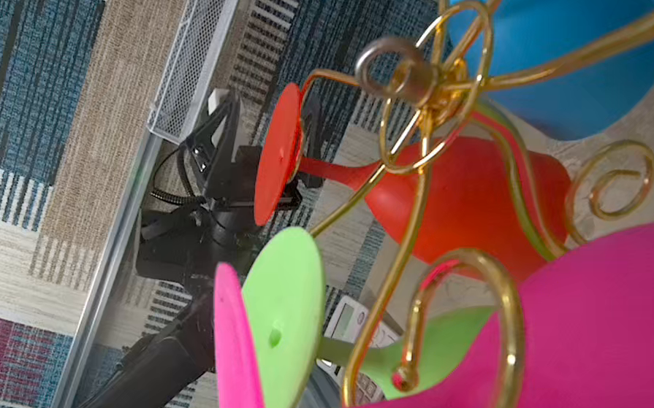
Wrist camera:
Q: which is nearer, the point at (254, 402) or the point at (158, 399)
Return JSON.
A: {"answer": "point at (254, 402)"}
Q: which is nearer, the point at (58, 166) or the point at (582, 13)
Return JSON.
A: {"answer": "point at (582, 13)"}
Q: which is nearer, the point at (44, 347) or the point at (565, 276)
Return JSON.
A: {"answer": "point at (565, 276)"}
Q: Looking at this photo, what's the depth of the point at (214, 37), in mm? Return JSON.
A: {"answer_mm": 685}
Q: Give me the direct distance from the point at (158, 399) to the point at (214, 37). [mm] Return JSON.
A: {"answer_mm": 453}
